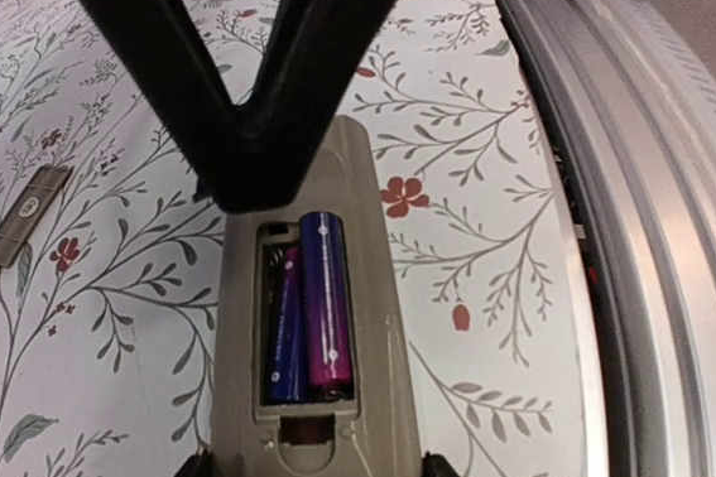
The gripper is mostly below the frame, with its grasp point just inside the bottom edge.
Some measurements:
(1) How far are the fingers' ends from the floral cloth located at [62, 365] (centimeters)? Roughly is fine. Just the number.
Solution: 9
